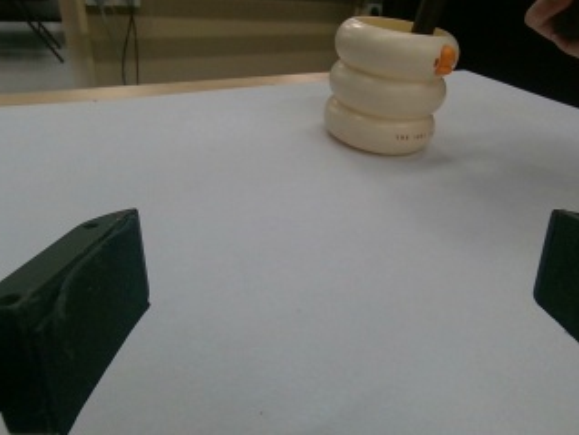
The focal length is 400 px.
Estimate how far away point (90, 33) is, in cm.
132.7
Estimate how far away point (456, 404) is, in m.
0.157
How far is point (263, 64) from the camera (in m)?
1.664
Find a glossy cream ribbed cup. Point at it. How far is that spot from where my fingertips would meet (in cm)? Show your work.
Where the fingertips would meet: at (334, 224), depth ≈ 11.2 cm
Glossy cream ribbed cup: at (390, 68), depth ≈ 30.2 cm
Forward = object depth − fingertip depth = 30.2 − 11.2 = 19.0 cm
Right of the fingertips ≈ 6.0 cm
Down from the fingertips ≈ -11.6 cm
Total distance = √(forward² + right² + down²) = √(19.0² + 6.0² + (-11.6)²) = 23.1 cm
